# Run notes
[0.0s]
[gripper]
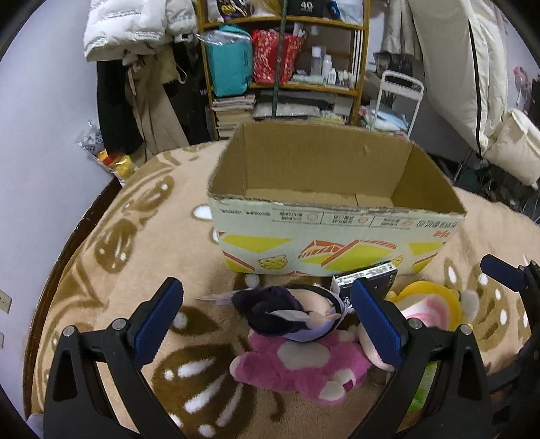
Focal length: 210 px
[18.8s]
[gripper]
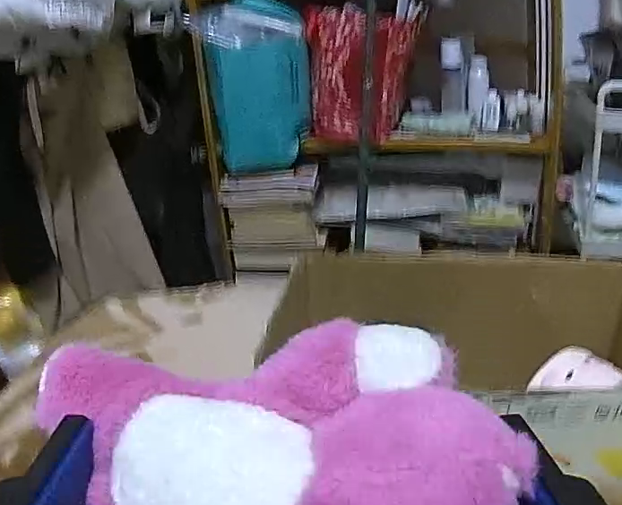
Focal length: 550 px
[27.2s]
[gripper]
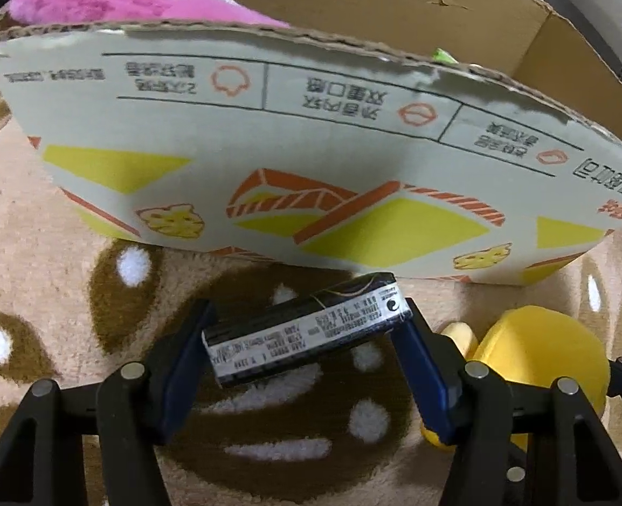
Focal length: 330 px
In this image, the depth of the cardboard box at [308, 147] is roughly 7 cm.
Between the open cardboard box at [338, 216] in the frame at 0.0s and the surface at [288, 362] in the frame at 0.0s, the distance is 12 cm.
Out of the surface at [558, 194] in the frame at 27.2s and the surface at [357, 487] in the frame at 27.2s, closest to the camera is the surface at [558, 194] in the frame at 27.2s.
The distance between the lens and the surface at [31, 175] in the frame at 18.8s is 96 cm.
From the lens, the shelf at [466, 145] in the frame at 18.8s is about 102 cm away.
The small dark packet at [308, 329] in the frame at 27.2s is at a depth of 10 cm.
